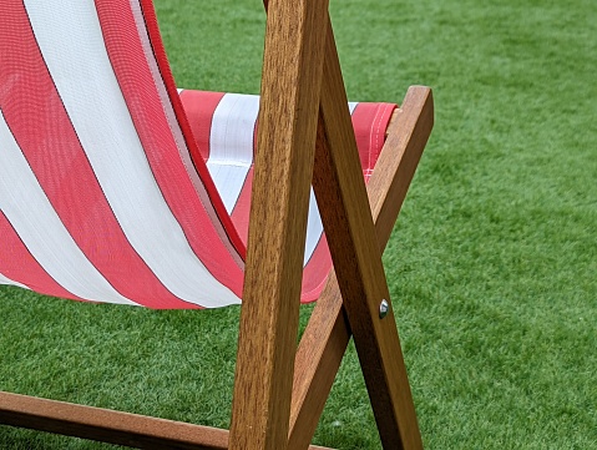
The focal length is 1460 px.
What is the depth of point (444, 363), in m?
2.496
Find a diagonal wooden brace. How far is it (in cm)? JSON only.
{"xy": [330, 303], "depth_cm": 175.6}
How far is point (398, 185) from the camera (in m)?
1.886
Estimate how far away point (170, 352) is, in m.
2.543
